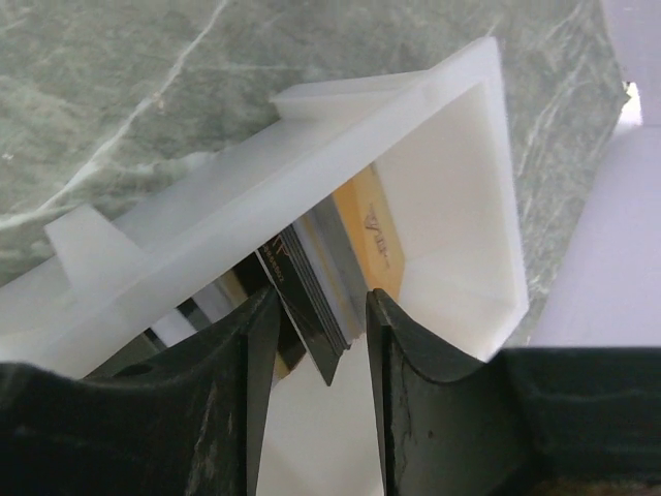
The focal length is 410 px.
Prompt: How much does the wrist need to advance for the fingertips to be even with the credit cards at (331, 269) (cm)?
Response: 1.8 centimeters.

